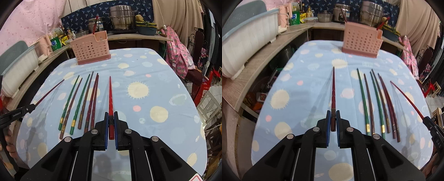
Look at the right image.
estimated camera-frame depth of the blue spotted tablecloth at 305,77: 10.2 in.
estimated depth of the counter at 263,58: 8.8 in.
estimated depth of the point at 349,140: 2.5 in.
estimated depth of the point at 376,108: 8.3 in.
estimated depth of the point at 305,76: 10.3 in.
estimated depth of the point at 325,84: 9.8 in.
